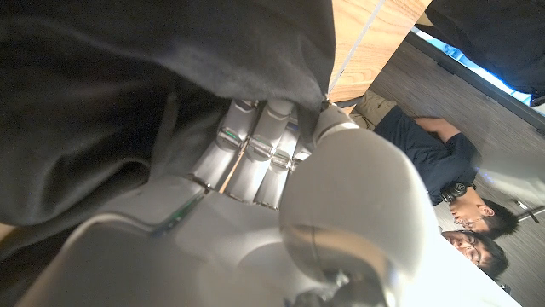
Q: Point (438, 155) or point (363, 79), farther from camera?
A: point (438, 155)
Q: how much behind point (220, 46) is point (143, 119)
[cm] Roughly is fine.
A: 5 cm
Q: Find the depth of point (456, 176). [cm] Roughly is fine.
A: 113 cm
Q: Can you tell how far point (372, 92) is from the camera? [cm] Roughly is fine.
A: 146 cm
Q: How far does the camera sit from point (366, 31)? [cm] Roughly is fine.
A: 33 cm
